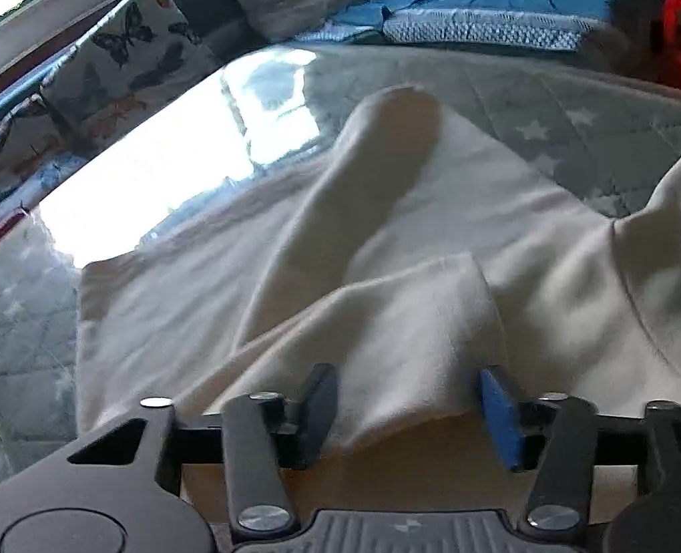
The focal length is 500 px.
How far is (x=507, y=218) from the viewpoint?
0.228m

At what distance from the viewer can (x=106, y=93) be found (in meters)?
1.548

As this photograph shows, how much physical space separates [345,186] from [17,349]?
0.265 metres

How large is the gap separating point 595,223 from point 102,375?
0.840ft

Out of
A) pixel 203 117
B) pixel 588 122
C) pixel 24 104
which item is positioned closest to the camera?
pixel 588 122

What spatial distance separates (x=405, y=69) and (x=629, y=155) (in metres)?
0.234

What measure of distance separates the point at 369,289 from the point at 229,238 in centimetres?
12.0

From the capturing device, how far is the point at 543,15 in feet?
3.993

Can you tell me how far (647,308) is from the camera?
162 mm

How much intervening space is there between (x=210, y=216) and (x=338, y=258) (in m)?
0.113

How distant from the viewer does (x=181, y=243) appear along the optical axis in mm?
306

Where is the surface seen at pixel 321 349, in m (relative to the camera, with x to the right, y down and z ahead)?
(-0.008, 0.028, 0.189)

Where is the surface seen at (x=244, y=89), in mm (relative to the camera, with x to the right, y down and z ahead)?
(-108, -201, 508)

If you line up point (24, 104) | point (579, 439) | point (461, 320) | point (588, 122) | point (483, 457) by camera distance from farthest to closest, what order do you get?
point (24, 104) → point (588, 122) → point (461, 320) → point (483, 457) → point (579, 439)

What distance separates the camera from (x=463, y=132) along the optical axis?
0.289 metres

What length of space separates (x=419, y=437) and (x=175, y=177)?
0.325 m

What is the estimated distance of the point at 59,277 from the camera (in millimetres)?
353

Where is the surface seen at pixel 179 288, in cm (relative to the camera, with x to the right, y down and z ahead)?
(-9.1, 0.7, 27.2)

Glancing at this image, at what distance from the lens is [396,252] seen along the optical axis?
0.772ft

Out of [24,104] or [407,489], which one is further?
[24,104]

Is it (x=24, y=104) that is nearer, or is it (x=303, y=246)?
(x=303, y=246)

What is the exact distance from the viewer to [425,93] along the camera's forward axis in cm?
32.1

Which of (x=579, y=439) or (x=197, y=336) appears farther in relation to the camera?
(x=197, y=336)
